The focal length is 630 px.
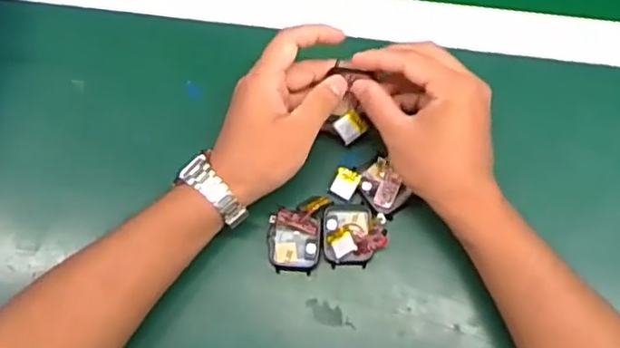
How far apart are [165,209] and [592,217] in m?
0.32

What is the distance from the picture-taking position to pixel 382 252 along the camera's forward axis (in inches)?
18.28

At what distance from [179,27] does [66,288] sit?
217 millimetres

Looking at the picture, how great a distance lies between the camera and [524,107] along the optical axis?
501mm

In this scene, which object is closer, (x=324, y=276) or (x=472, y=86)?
(x=472, y=86)

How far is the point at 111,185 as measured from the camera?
49.6cm

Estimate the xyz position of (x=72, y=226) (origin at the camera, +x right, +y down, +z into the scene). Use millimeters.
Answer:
(-185, 41, 487)

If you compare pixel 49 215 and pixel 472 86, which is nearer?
pixel 472 86

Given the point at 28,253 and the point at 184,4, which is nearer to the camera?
the point at 28,253

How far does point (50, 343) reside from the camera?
378mm

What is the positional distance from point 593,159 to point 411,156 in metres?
0.17

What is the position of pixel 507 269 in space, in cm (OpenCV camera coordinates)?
(12.5, 6.1, 39.7)

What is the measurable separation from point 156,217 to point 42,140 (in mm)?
148

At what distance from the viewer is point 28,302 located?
0.41 metres

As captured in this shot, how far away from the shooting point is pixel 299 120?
424 millimetres

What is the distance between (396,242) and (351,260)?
0.125 feet

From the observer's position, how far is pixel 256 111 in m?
0.42

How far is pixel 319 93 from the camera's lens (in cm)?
43.4

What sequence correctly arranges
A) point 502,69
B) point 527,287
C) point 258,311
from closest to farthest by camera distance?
point 527,287 → point 258,311 → point 502,69

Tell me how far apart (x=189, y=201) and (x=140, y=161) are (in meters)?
0.10

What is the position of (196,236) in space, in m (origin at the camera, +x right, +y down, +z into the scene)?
(-0.078, 0.043, 0.431)

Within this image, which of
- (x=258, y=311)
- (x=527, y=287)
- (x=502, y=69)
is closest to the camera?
(x=527, y=287)

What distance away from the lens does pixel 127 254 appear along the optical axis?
1.329 ft
